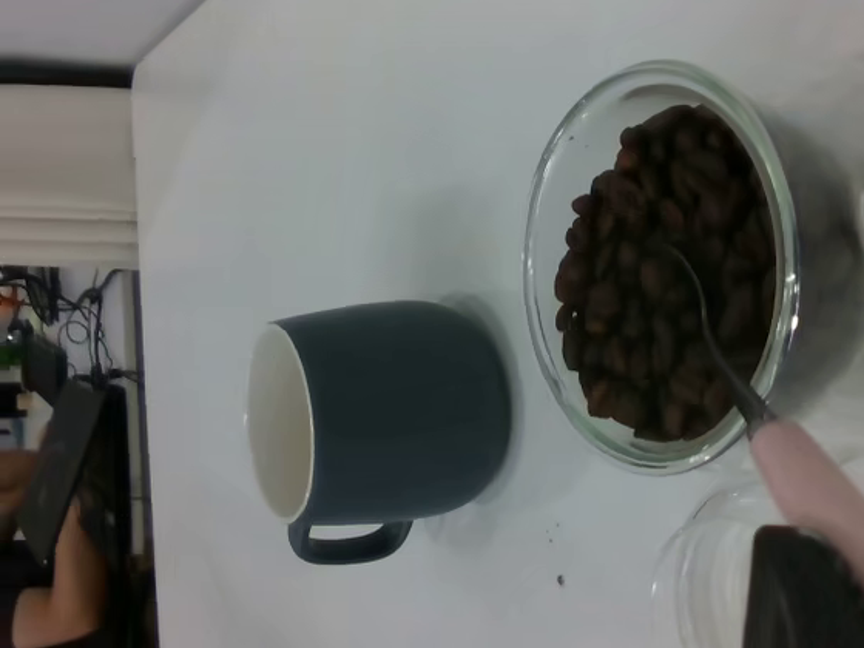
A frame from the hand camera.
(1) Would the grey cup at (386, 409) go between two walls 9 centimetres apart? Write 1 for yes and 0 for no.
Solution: 0
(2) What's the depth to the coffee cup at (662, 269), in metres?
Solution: around 0.211 metres
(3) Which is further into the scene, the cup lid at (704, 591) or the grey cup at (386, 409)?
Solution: the grey cup
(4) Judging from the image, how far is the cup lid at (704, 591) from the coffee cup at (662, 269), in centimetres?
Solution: around 13.7 centimetres
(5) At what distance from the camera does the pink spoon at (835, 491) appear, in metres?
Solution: around 0.122 metres
